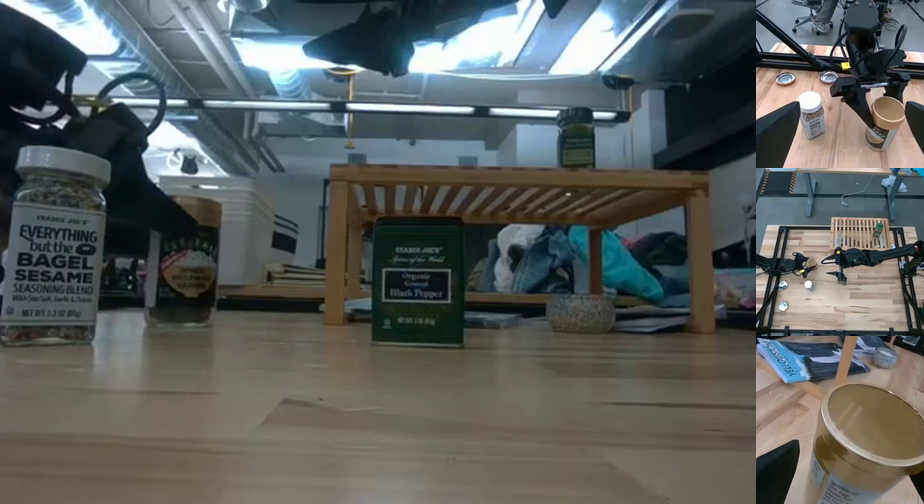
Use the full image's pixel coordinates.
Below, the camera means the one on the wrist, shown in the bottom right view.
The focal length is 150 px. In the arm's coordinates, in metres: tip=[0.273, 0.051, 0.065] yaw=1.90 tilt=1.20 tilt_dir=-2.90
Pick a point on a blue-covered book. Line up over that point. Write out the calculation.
Blue-covered book: at (804, 359)
Where the gripper would land: (826, 492)
Offset right in the image ≈ -0.061 m
Offset up in the image ≈ 0.253 m
Image right, in the arm's axes = (cos(yaw), sin(yaw)) = (cos(1.90), sin(1.90)) = (-0.323, 0.946)
Image up, in the arm's axes = (-sin(yaw), cos(yaw)) = (-0.946, -0.323)
Move = offset right × image right + offset up × image up = -0.061 × (-0.323, 0.946) + 0.253 × (-0.946, -0.323) = (-0.220, -0.139) m
New position = tip + move = (0.273, 0.051) + (-0.220, -0.139) = (0.053, -0.088) m
Distance to move = √((-0.220)² + (-0.139)²) = 0.260 m
Lined up before the move (within 0.02 m)? 0.260 ≥ 0.02, so no
